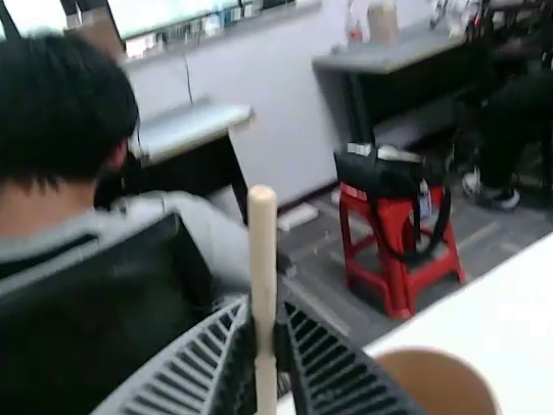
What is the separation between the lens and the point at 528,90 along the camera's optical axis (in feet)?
5.803

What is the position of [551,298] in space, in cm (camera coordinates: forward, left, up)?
(50.9, -30.0, -10.0)

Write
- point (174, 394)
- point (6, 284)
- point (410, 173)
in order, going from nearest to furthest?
1. point (174, 394)
2. point (6, 284)
3. point (410, 173)

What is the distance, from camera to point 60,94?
517 mm

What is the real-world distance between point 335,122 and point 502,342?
86.52 inches

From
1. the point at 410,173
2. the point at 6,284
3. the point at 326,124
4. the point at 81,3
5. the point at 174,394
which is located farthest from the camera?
the point at 326,124

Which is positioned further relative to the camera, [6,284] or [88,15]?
[88,15]

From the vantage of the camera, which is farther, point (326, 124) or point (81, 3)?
point (326, 124)

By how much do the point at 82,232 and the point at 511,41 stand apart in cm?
199.7

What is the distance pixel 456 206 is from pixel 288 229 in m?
0.780

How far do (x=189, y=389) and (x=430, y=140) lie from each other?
2.805 meters

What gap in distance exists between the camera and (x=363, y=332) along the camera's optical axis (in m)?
1.631

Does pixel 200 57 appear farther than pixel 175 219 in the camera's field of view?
Yes

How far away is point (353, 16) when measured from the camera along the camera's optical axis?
242.2cm

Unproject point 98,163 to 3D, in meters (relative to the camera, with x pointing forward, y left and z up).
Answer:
(0.575, 0.219, 0.055)

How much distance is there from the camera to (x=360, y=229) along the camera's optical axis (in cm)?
211.4

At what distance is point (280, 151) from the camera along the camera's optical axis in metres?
2.478

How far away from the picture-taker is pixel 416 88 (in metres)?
2.509

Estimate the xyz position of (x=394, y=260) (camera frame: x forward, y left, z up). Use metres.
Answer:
(1.569, -0.397, -0.178)

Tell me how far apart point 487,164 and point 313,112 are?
0.916m

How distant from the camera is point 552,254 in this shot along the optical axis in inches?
22.30

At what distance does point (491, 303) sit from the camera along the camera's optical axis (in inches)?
20.63

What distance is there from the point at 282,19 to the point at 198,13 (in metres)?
0.406
